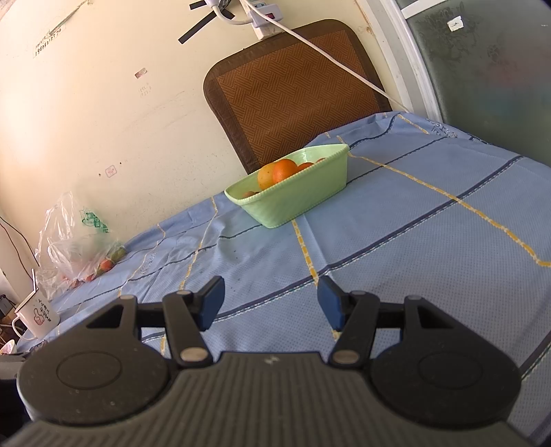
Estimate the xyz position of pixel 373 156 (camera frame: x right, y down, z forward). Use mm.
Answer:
(177, -114, 410)

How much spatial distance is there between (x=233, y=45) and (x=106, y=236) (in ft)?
1.917

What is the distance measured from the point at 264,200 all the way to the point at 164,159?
393mm

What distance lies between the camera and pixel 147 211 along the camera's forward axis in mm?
626

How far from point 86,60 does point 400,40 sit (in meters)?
0.787

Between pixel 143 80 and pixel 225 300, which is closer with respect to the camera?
pixel 225 300

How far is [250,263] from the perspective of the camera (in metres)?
0.278

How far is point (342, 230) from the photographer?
253mm

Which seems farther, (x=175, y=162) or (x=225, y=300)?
(x=175, y=162)

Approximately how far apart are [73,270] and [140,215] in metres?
0.240

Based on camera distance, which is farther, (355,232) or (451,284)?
(355,232)

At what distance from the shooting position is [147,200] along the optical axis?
2.016 feet

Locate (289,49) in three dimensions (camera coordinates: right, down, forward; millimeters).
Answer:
(42, -377, 470)

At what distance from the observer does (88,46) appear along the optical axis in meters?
0.428

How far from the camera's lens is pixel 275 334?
0.179m

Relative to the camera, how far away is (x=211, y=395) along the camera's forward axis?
1.60 inches

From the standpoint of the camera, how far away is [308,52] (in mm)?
476
